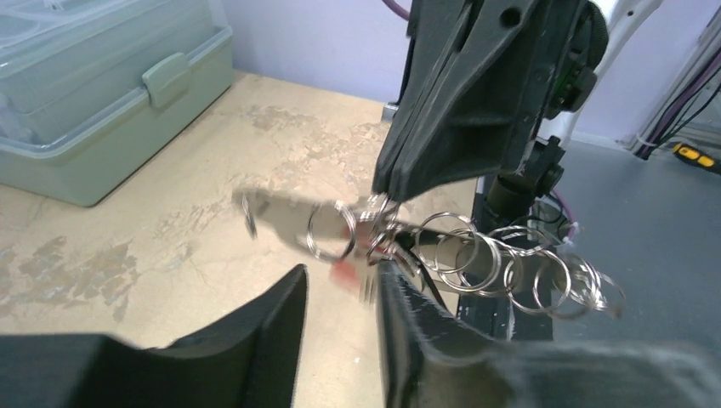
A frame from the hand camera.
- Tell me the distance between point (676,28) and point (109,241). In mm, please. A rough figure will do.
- Approx. 904 mm
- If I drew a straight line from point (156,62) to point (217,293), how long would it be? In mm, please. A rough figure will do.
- Approx. 372 mm
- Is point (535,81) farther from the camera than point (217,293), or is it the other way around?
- Point (217,293)
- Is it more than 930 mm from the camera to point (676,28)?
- No
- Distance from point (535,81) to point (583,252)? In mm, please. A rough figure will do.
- Approx. 448 mm
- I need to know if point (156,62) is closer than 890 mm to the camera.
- Yes
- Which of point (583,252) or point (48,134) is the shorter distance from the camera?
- Point (48,134)
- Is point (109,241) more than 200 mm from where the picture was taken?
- Yes
